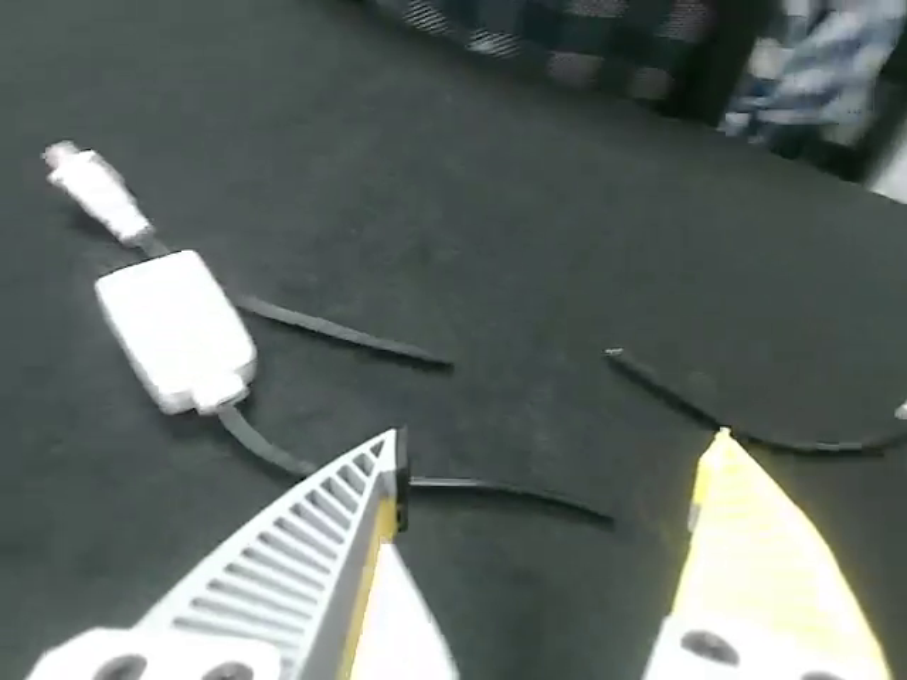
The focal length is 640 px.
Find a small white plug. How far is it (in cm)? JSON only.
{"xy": [94, 183], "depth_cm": 23.7}
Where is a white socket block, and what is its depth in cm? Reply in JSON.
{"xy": [172, 332], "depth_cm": 19.7}
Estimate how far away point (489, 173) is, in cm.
29.6
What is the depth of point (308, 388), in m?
0.21
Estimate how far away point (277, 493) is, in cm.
18.6
